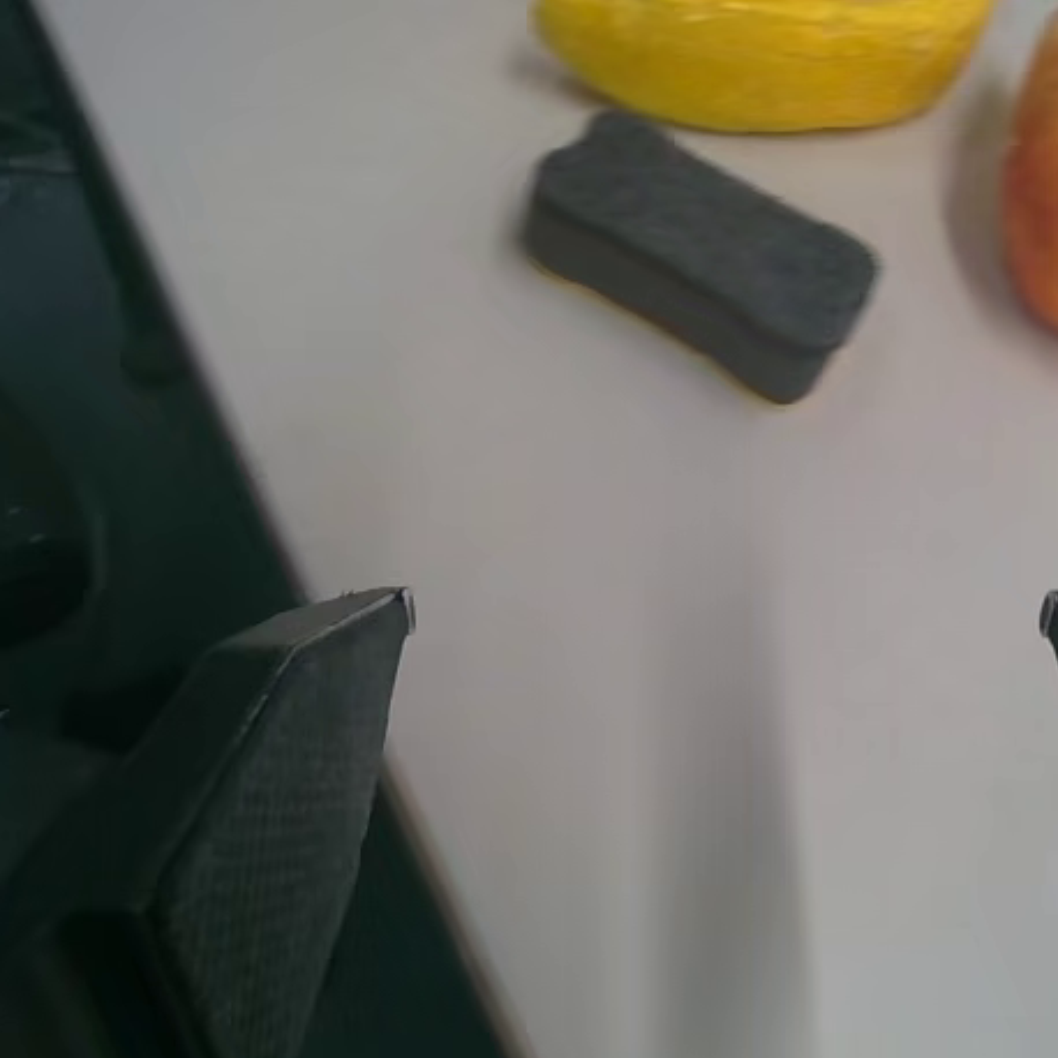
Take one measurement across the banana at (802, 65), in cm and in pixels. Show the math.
Real size ≈ 10.9 cm
Opposite edges: (562, 65), (962, 65)
Apparent size = 962 - 562 = 400 px
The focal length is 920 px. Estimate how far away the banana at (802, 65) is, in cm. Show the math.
Depth = focal length · real size / apparent size = 920 · 10.9 / 400 = 25.1 cm
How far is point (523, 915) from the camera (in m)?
0.15
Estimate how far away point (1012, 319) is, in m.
0.25
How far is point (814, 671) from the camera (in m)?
0.19
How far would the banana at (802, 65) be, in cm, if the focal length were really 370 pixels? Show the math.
Depth = focal length · real size / apparent size = 370 · 10.9 / 400 = 10.1 cm
